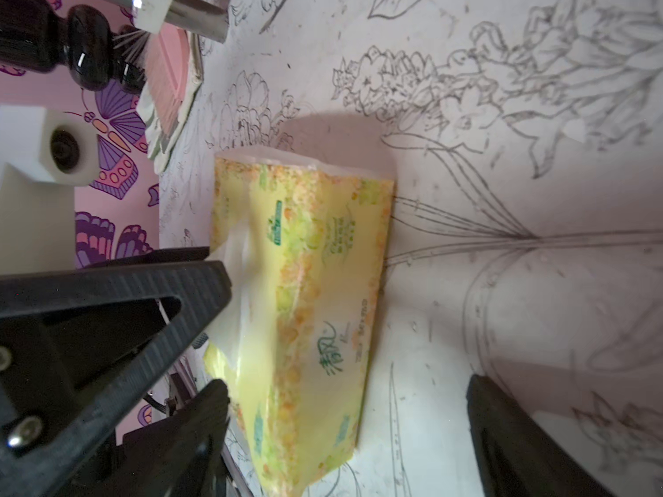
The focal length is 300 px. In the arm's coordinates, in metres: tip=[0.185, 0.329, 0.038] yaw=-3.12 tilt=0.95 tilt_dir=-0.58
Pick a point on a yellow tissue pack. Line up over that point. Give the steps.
Yellow tissue pack: pixel (313, 211)
Going straight down, the gripper lands at: (415, 366)
Gap right in the picture ≈ -0.010 m
Gap up in the picture ≈ 0.055 m
Picture right, in the arm's axes = (cos(yaw), sin(yaw)) = (cos(-3.12), sin(-3.12)) = (-1.000, -0.022)
Picture up, in the arm's axes = (-sin(yaw), cos(yaw)) = (0.022, -1.000)
Move = gap right · picture right + gap up · picture up = -0.010 · (-1.000, -0.022) + 0.055 · (0.022, -1.000) = (0.011, -0.055) m
Goal = tip + move = (0.185, 0.329) + (0.011, -0.055) = (0.196, 0.274) m
Distance to move = √(0.011² + (-0.055)²) = 0.056 m
Lined up to begin with (within 0.02 m)? 0.056 ≥ 0.02, so no
